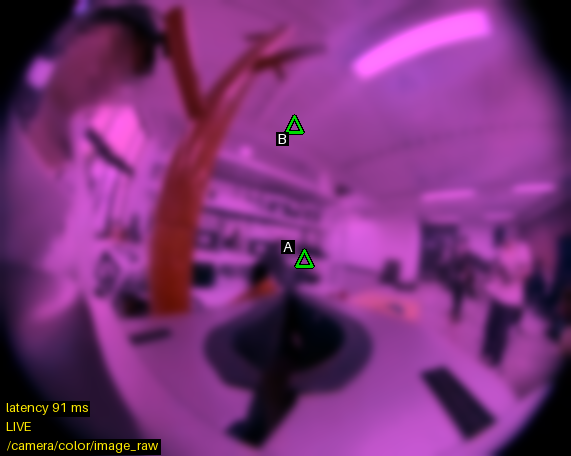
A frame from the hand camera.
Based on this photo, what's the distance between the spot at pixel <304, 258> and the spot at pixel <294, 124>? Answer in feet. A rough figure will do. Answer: roughly 6 feet
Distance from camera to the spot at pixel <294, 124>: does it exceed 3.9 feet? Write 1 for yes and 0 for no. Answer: 1
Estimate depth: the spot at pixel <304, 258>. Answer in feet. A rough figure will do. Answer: roughly 5 feet
